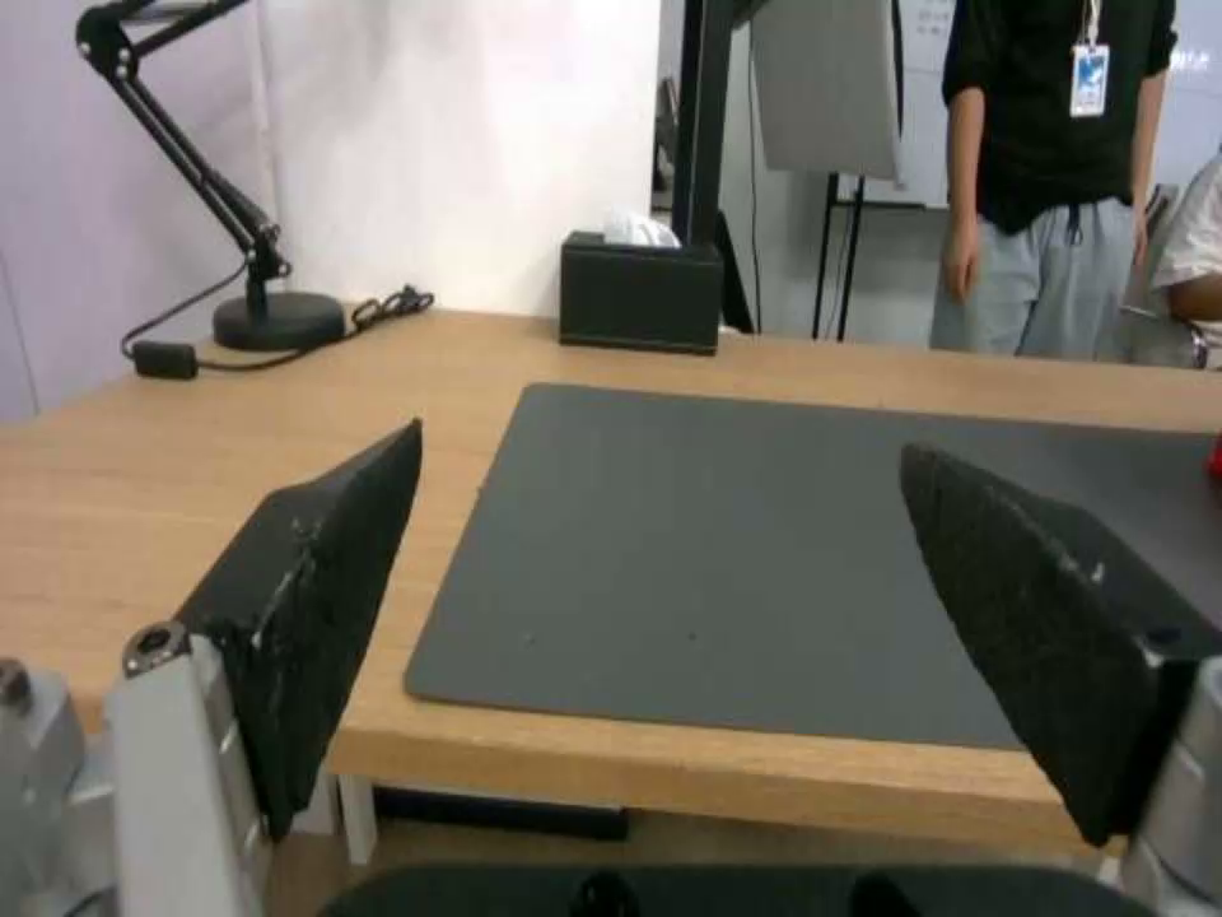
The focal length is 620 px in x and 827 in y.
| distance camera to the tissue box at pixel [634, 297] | 30 in |
